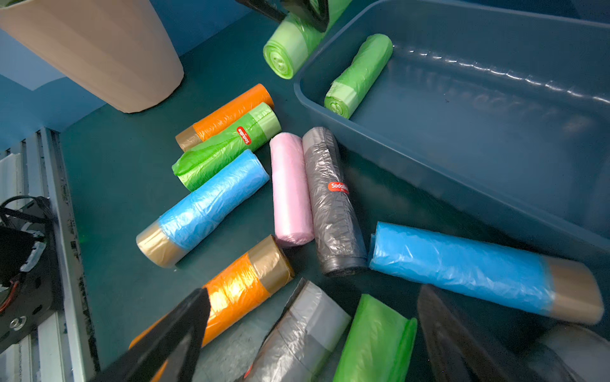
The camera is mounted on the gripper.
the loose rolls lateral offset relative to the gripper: left by 11.3 centimetres
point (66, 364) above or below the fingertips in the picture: below
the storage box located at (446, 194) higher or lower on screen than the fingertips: higher
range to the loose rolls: 24.8 centimetres
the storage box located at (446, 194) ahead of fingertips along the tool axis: 12.2 centimetres
